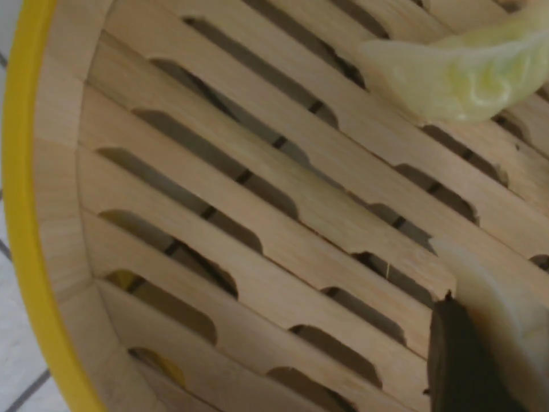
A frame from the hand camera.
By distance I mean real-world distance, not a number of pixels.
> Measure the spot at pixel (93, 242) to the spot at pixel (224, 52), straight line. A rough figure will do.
About 7 centimetres.
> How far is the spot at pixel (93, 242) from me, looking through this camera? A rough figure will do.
About 15 centimetres.
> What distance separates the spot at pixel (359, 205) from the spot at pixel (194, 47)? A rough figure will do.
About 7 centimetres.
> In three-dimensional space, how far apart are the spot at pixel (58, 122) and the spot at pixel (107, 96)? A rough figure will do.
About 2 centimetres.
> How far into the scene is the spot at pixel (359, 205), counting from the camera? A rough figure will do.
About 15 centimetres.
